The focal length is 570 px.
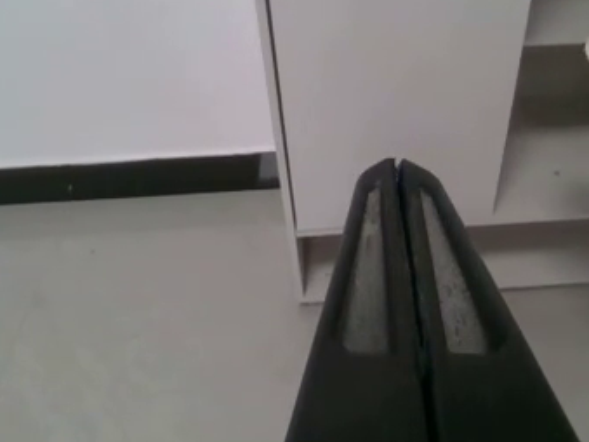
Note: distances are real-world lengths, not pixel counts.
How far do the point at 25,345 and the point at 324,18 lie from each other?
501 millimetres

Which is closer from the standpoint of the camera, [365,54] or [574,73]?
[365,54]

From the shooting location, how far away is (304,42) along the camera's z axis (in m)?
0.448

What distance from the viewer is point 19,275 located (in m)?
0.758

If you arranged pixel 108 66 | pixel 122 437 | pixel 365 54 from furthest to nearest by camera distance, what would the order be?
1. pixel 108 66
2. pixel 122 437
3. pixel 365 54

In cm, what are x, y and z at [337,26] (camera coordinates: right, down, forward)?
(3.3, -15.1, 44.0)

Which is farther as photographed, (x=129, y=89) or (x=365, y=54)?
(x=129, y=89)

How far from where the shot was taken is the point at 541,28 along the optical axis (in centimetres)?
50.3

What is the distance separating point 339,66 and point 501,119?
15.8cm

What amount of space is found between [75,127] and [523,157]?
571mm

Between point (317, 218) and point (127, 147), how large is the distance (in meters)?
0.345

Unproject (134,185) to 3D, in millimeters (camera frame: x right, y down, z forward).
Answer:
(-224, -51, 825)

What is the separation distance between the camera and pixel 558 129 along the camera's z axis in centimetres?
67.4

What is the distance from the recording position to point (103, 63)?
2.352 feet

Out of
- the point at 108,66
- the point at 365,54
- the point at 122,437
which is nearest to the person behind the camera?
the point at 365,54

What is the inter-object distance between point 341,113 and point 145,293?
361 millimetres

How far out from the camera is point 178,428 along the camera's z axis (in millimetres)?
584

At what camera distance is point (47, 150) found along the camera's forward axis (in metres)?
0.798

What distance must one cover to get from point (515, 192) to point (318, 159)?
9.19 inches

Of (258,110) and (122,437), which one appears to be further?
(258,110)

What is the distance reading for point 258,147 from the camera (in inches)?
31.20

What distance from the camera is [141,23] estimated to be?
0.683 metres

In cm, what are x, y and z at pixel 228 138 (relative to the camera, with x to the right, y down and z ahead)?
(-9.0, -11.2, 78.4)
